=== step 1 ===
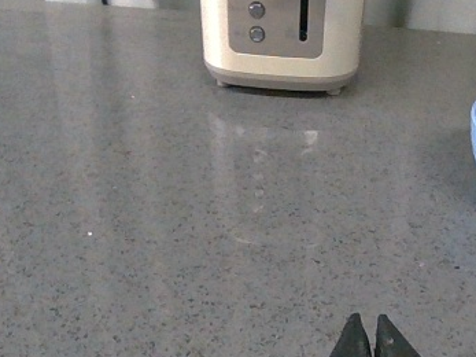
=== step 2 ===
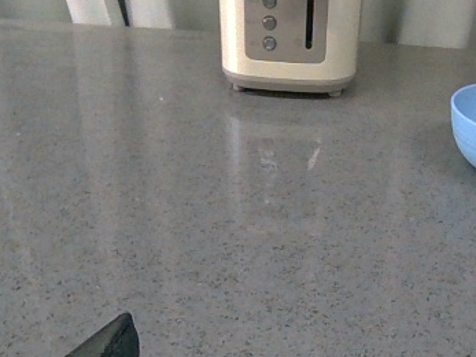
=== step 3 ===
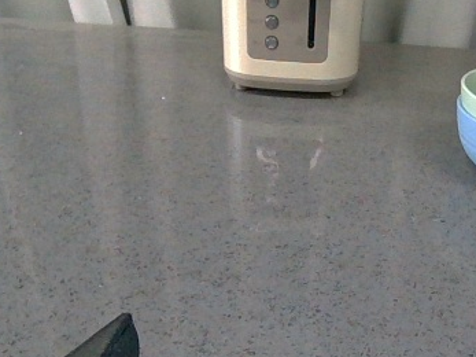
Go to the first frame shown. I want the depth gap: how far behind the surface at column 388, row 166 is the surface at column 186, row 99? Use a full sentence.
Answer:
The surface at column 186, row 99 is farther from the camera than the surface at column 388, row 166 by 4.6 in.
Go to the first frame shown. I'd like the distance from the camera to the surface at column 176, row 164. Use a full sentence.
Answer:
The depth of the surface at column 176, row 164 is 17.0 in.
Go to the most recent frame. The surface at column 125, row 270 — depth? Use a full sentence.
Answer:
The z-distance from the camera to the surface at column 125, row 270 is 13.9 in.
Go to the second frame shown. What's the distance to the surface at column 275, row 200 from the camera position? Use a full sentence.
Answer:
In camera coordinates, the surface at column 275, row 200 has a depth of 16.6 in.
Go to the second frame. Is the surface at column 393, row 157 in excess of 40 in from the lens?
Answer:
No.
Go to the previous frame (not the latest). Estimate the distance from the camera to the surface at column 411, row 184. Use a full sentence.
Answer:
In camera coordinates, the surface at column 411, row 184 has a depth of 17.2 in.
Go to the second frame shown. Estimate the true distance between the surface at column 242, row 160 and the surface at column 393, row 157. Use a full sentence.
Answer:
The vector from the surface at column 242, row 160 to the surface at column 393, row 157 has a length of 5.3 in.
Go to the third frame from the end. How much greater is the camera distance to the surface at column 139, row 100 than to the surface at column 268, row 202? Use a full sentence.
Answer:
Depth-wise, the surface at column 139, row 100 exceeds the surface at column 268, row 202 by 6.1 in.
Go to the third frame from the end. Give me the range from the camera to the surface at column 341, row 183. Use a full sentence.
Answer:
The distance between the camera and the surface at column 341, row 183 comes out to 15.7 in.
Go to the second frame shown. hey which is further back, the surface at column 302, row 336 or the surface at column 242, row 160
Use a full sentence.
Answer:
Between the surface at column 302, row 336 and the surface at column 242, row 160, the one lying at greater depth is the surface at column 242, row 160.
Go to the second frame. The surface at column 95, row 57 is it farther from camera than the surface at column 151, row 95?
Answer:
Yes.
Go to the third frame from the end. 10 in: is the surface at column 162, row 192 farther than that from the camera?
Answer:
Yes.
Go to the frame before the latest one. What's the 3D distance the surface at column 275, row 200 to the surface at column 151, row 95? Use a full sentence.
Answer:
From the surface at column 275, row 200 to the surface at column 151, row 95 it is 10.5 in.
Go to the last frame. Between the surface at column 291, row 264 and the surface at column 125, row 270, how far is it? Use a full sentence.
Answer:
Taking depth into account, the surface at column 125, row 270 and the surface at column 291, row 264 are 4.1 in apart.
